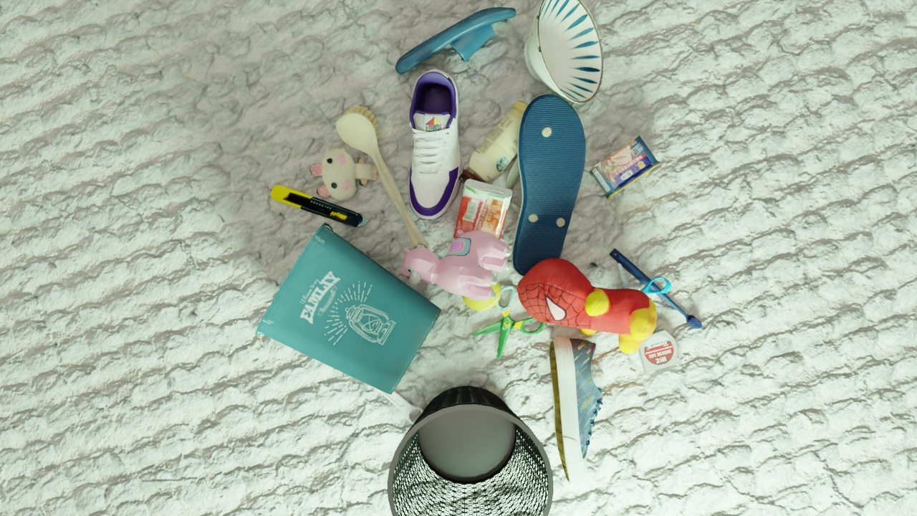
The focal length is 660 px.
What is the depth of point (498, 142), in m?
1.045
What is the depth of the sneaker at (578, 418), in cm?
105.5
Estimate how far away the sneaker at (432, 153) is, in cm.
105.2
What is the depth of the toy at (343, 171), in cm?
109.7
